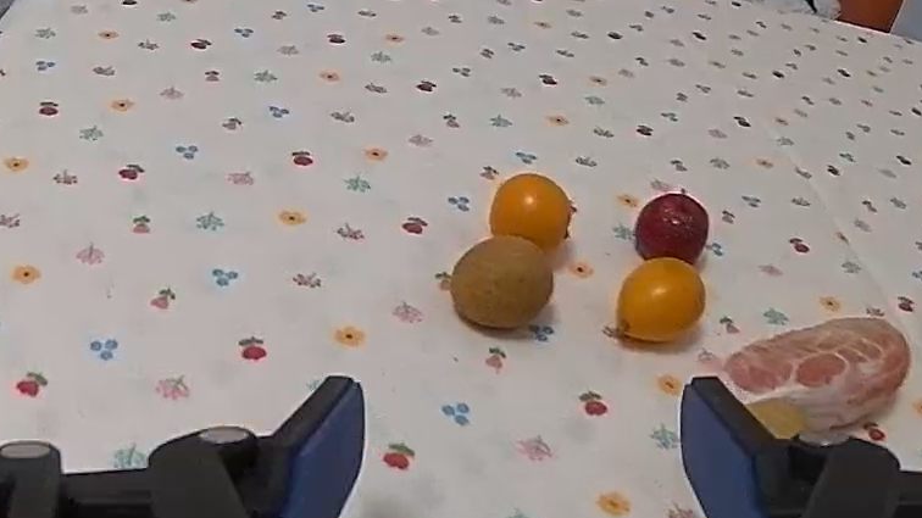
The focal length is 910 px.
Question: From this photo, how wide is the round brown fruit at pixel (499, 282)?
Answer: 2.8 cm

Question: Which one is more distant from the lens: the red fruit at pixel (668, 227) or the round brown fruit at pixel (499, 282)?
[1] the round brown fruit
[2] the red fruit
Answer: [2]

